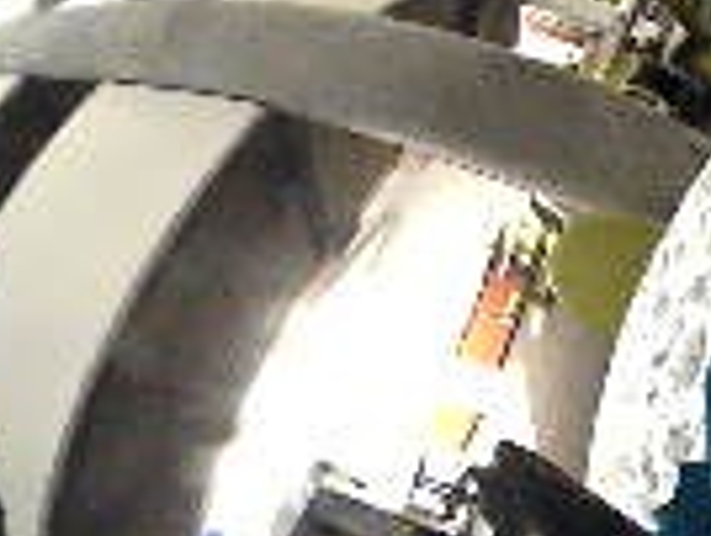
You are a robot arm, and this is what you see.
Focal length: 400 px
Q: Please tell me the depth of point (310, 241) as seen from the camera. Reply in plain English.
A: It's roughly 3.10 m from the lens.
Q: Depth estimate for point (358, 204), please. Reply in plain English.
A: Around 3.31 m.
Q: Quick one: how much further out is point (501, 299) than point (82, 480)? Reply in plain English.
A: Point (501, 299) is farther by 3.40 m.
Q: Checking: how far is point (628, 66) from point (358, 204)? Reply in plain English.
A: I get 2.37 m.
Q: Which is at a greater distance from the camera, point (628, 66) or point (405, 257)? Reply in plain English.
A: Point (405, 257) lies farther out.
